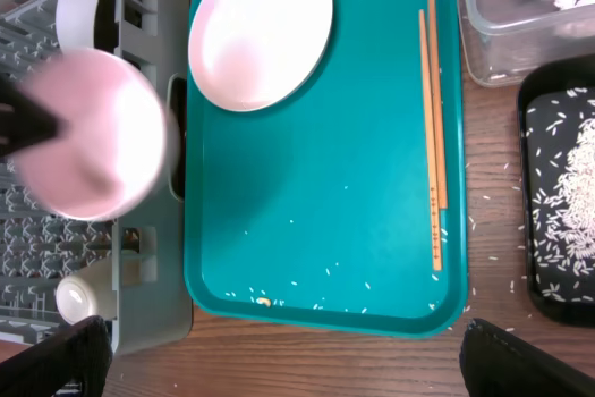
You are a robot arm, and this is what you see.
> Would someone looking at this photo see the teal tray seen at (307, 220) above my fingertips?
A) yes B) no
A
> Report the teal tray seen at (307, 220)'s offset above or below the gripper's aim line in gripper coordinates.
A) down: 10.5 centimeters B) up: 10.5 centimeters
A
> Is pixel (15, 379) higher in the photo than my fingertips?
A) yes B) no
B
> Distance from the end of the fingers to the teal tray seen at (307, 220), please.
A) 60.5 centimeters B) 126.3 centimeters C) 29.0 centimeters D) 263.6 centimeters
C
